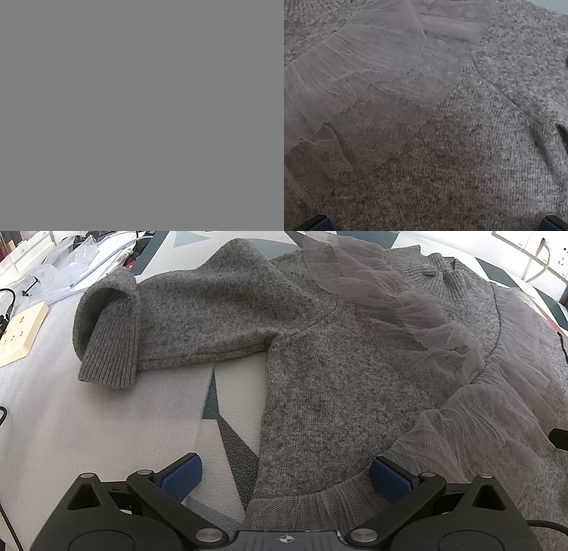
<question>What's the camera's distance to pixel (471,26), in centimeters? Answer in JSON.</question>
<answer>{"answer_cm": 22.7}</answer>
<question>What's the camera depth reading for pixel (335,159), in centimeters? Answer in JSON.</question>
<answer>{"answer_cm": 16.6}</answer>
<question>Please identify which of pixel (361,25) and pixel (555,119) is nearest the camera. Answer in JSON.</question>
<answer>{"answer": "pixel (555,119)"}</answer>
<question>I want to know how far pixel (475,67) is from the camera. Answer in centimeters. Answer in JSON.</question>
<answer>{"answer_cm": 20.8}</answer>
<question>Give me the range from the camera to pixel (514,73). Answer in centimeters. Answer in JSON.</question>
<answer>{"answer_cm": 20.4}</answer>
